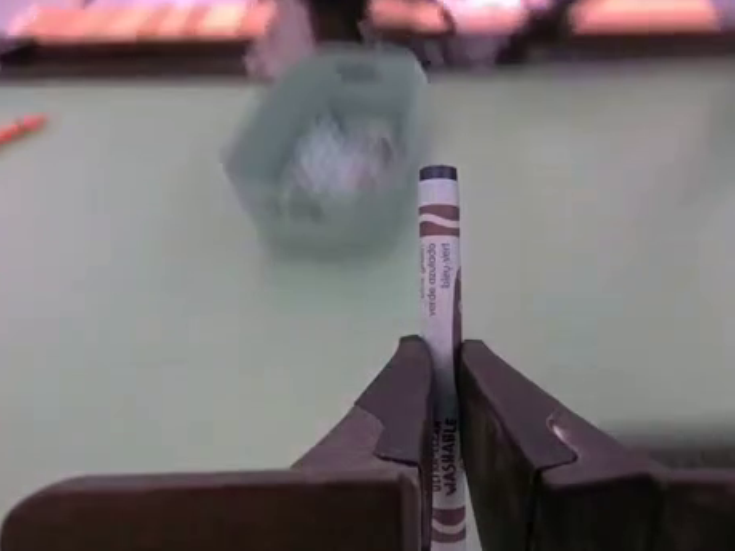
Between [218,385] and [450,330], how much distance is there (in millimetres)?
220

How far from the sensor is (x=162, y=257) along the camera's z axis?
0.362 metres

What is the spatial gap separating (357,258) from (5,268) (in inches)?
9.63

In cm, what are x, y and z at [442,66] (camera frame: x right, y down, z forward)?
(7.1, -19.7, 48.4)

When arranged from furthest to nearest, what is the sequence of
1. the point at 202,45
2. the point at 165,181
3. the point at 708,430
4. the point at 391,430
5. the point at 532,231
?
the point at 202,45
the point at 165,181
the point at 532,231
the point at 708,430
the point at 391,430

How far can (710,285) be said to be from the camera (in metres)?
0.297

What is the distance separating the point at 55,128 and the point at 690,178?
537 mm

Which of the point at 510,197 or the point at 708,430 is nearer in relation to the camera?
the point at 708,430

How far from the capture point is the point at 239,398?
0.929 ft

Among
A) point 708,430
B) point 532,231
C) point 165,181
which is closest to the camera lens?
point 708,430

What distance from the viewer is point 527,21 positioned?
461 mm

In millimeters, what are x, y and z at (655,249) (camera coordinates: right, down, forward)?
(184, -17, 320)

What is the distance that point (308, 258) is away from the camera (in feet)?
1.140

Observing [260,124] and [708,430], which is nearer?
[708,430]

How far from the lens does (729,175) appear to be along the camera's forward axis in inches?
14.15

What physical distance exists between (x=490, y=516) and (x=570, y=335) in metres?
0.232

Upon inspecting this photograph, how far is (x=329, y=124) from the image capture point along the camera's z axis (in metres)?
0.399

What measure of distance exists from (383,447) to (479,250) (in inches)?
11.21

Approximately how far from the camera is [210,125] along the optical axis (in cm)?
46.7

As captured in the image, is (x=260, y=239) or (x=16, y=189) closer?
(x=260, y=239)

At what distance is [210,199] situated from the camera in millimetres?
398

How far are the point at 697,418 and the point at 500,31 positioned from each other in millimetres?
375

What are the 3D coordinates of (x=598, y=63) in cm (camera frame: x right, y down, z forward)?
(21.9, -20.1, 47.7)
